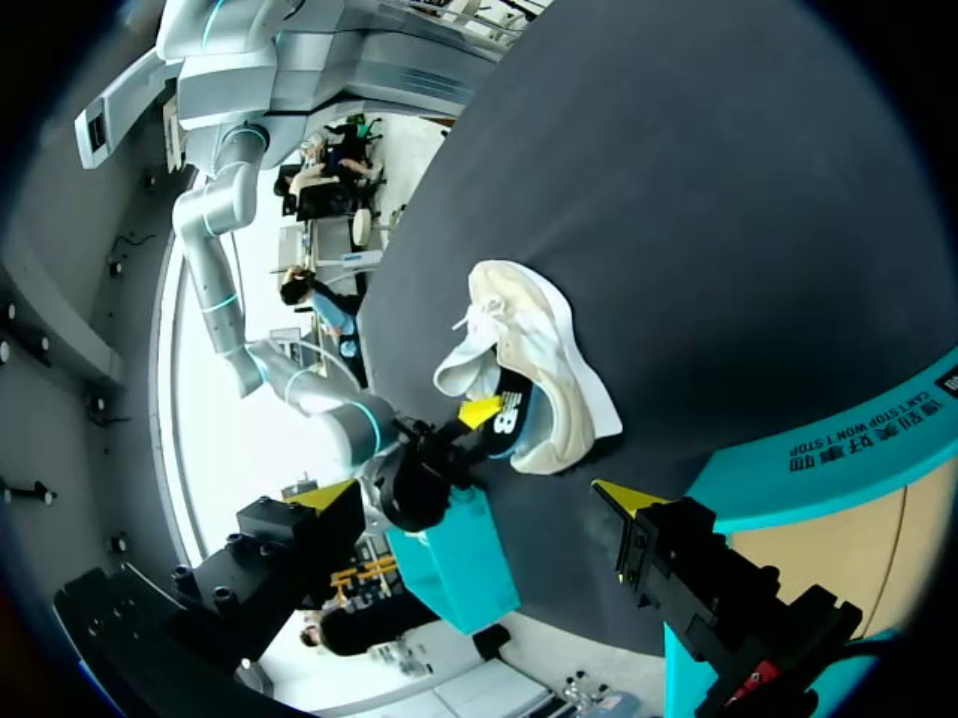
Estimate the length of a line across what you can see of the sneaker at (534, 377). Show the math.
Real size ≈ 19.7 cm
Edges: (469, 309), (594, 440)
Size in the image = √((594 - 469)² + (440 - 309)²) = 181 px
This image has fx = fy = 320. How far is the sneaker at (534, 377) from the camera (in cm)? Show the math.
Distance = focal length · real size / size in the image = 320 · 19.7 / 181 = 34.8 cm
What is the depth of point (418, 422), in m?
0.336
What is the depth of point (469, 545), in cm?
51.7
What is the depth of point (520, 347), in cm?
31.4
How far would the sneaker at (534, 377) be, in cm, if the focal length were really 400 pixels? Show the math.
Distance = focal length · real size / size in the image = 400 · 19.7 / 181 = 43.5 cm
